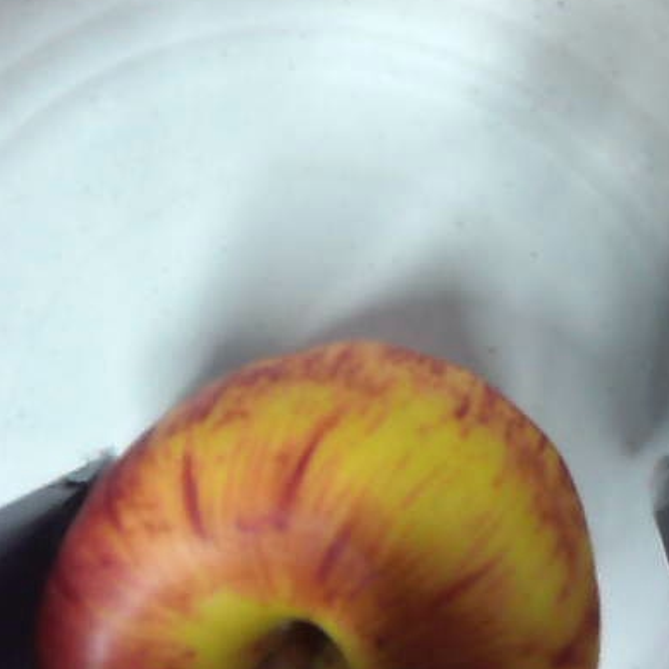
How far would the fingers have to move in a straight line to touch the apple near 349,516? 60 millimeters
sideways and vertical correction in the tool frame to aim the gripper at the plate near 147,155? left 43 millimeters, up 52 millimeters
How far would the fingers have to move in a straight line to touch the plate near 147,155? 71 millimeters
